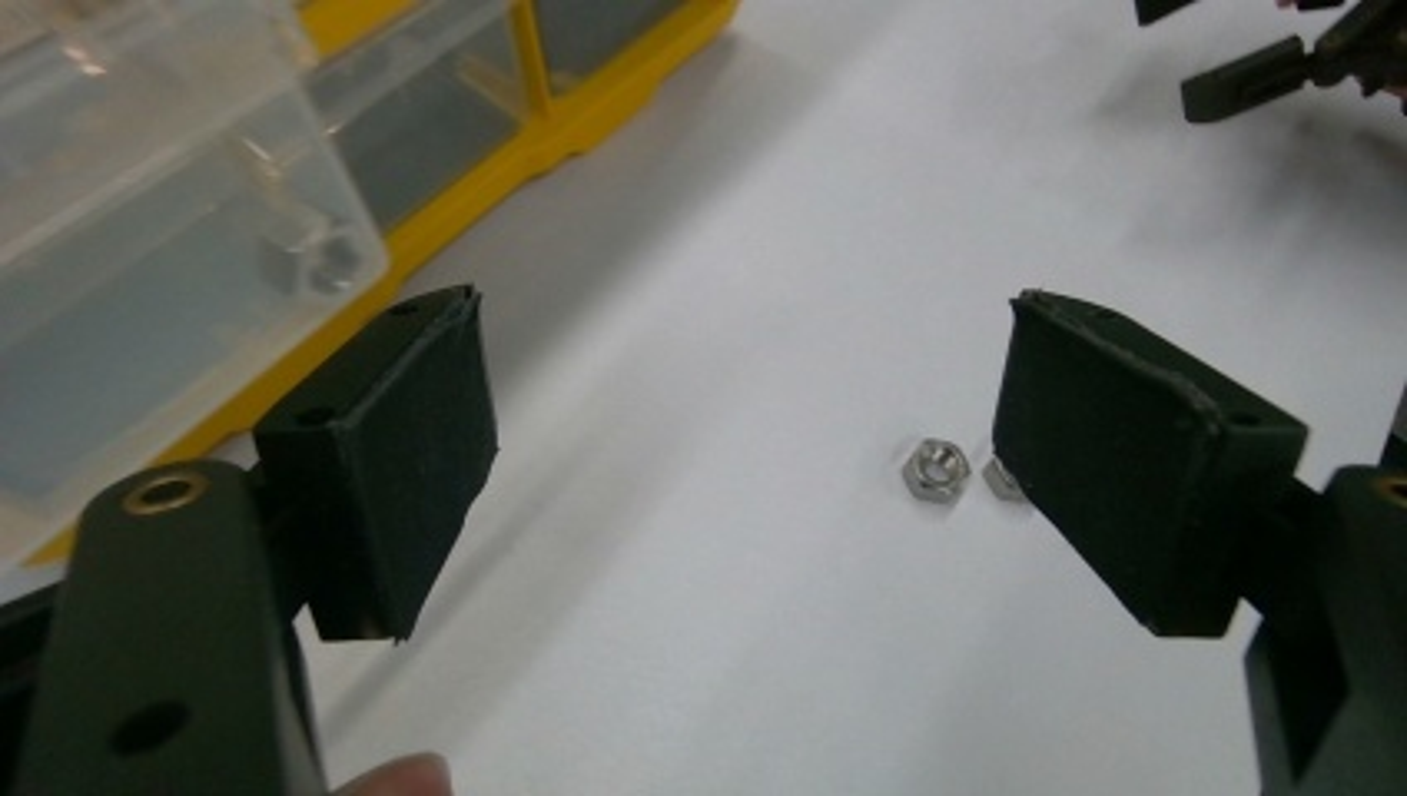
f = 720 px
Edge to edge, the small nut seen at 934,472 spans 2 cm.
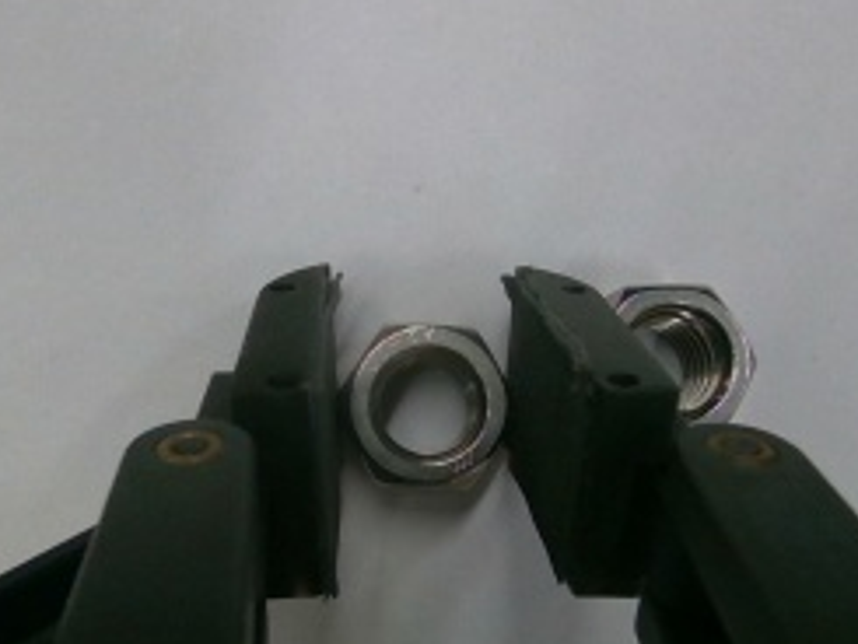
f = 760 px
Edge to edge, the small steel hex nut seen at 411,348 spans 2 cm.
